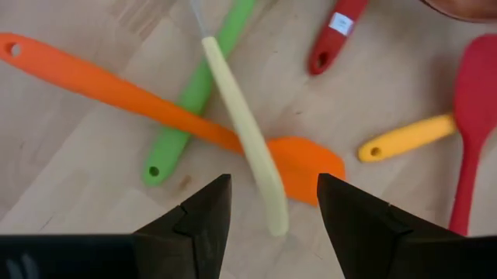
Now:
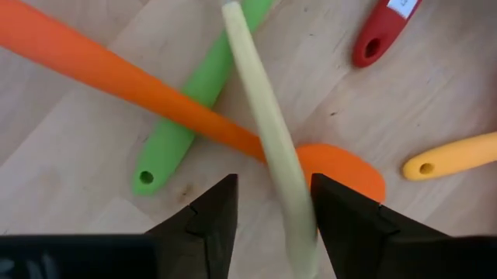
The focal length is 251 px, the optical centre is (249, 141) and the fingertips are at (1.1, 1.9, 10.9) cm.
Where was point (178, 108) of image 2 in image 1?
[175, 116]
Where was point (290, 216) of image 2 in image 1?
[264, 199]
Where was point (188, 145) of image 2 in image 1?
[184, 144]
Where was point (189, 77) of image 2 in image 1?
[182, 91]
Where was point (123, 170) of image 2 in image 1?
[135, 166]
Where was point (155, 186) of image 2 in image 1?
[161, 178]
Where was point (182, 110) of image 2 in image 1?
[178, 118]
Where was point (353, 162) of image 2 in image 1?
[319, 150]
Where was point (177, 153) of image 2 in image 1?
[176, 151]
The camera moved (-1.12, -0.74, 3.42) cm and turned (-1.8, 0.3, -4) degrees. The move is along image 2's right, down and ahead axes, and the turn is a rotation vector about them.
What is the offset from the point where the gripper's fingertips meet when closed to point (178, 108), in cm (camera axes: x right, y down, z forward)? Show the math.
Same point in image 1: (175, 116)
Lens distortion: small
With the camera's turn undone = (175, 116) rotated by (1.8, -0.3, 4) degrees = (175, 103)
Shift in y = 103 − 108 = -5 px, too small to triangulate
Depth ≈ 9.8 cm
Right of the camera = (x − centre x) × depth / focal length = (178 − 249) × 9.8 / 251 = -2.8 cm
Down from the camera = (y − centre y) × depth / focal length = (108 − 141) × 9.8 / 251 = -1.3 cm
Offset = (right, down, depth) − fingertips = (-2.8, -1.3, 9.8) − (1.1, 1.9, 10.9) = (-3.9, -3.2, -1.1) cm
Between the fingers? no
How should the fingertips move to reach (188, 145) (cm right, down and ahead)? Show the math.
Same point in image 1: (184, 144)
Lens distortion: small
With the camera's turn undone = (184, 144) rotated by (1.8, -0.3, 4) degrees = (183, 132)
Shift in y = 132 − 145 = -13 px
Pixels from centre = 132 − 141 = -9 px
Depth = (focal length × move down − pixels from centre × move ahead) / shift = (251 × (-0.74) − (-9) × 3.42) / (-13) = (-185.74 − (-30.78)) / (-13) = -154.96 / (-13) = 11.9 cm
Right of the camera = (x − centre x) × depth / focal length = (188 − 249) × 11.9 / 251 = -2.9 cm
Down from the camera = (y − centre y) × depth / focal length = (145 − 141) × 11.9 / 251 = 0.2 cm
Offset = (right, down, depth) − fingertips = (-2.9, 0.2, 11.9) − (1.1, 1.9, 10.9) = (-4.0, -1.7, 1.0) cm
Between the fingers? maybe
